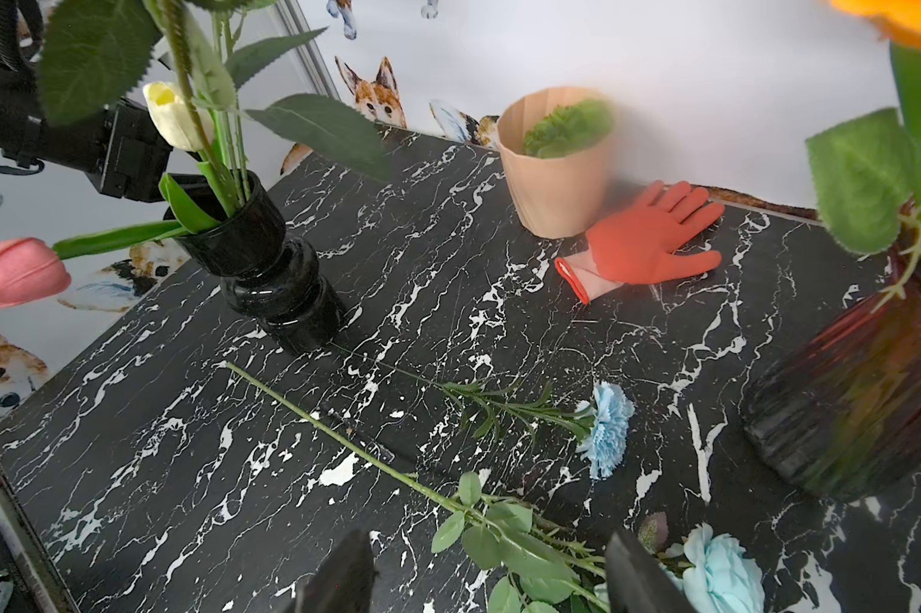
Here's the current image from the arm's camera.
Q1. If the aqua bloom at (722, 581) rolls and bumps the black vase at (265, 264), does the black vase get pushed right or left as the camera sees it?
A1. Left.

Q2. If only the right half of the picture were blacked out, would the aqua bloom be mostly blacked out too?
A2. Yes.

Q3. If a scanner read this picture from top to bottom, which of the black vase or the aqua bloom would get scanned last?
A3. The aqua bloom.

